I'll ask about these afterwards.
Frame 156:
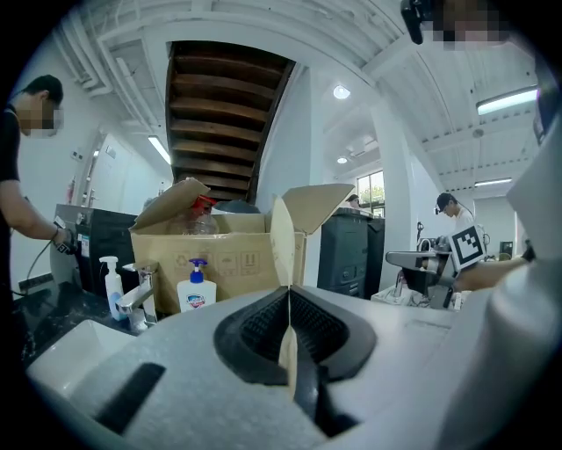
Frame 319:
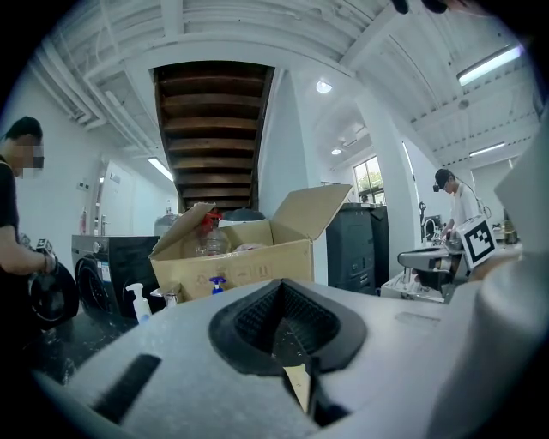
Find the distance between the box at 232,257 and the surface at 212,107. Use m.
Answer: 1.66
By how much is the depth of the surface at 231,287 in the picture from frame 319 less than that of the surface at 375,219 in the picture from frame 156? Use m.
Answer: 0.89
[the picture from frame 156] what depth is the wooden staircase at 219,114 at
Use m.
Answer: 1.17
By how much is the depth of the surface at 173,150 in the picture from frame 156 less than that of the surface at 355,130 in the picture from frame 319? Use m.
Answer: 2.27
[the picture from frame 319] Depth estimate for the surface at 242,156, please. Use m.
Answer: 1.73
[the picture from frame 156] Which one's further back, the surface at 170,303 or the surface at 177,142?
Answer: surface at 177,142
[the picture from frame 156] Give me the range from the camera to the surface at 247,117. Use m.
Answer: 1.24
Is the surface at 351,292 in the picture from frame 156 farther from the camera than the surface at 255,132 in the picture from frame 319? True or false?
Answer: false
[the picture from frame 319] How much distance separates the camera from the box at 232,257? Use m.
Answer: 0.34
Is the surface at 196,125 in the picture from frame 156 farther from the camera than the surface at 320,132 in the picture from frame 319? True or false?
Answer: false
